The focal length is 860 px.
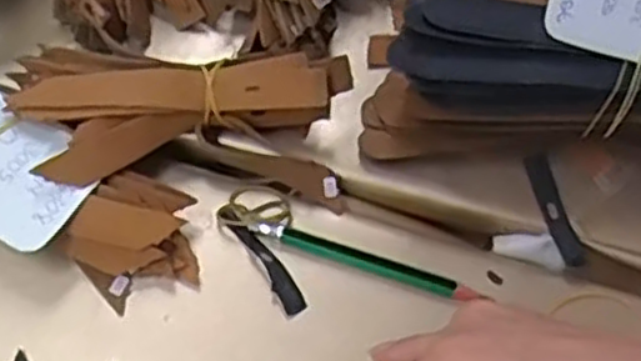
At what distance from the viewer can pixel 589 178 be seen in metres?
0.375

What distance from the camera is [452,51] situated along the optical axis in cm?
33.8

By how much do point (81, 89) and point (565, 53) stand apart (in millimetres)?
195

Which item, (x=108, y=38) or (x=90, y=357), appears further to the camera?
(x=108, y=38)

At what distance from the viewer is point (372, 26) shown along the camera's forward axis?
1.336ft

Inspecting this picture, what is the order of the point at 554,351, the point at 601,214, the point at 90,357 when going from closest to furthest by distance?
the point at 554,351
the point at 90,357
the point at 601,214

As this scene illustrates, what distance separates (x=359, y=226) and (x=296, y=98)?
6.2 centimetres

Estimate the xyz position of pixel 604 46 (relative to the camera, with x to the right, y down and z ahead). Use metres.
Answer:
(0.110, -0.052, 0.335)

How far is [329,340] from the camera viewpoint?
0.345 metres

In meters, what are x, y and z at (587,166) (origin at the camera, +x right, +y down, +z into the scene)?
(0.117, -0.006, 0.378)

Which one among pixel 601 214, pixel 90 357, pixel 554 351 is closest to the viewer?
pixel 554 351

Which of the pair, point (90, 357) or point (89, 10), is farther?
point (89, 10)

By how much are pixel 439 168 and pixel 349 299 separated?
0.236ft

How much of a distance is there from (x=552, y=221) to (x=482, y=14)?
0.309 feet

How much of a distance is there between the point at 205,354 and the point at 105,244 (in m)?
0.059

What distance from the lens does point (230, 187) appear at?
37.3cm

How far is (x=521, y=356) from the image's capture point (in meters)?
0.252

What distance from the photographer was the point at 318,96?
354 mm

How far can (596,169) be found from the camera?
0.377m

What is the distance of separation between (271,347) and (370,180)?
0.085 metres

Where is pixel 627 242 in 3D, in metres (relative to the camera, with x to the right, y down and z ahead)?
(0.131, 0.027, 0.368)

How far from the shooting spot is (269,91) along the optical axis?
35.3cm
